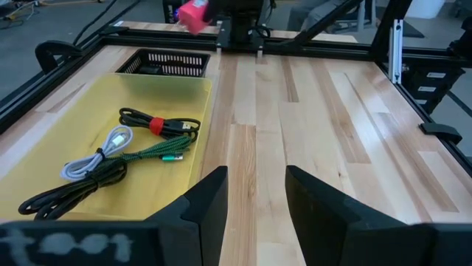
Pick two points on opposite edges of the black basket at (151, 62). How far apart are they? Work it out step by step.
Real span ≈ 15.0 cm
Edge pixels: (127, 60), (206, 64)
Span in the image = sqrt((206 - 127)^2 + (64 - 60)^2) = 79 px
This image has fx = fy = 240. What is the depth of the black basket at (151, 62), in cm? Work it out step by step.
Distance = focal length * real span / span in the image = 240 * 15.0 / 79 = 45.6 cm
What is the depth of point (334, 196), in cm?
7.4
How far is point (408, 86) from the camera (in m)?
0.665
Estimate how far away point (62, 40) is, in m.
2.724
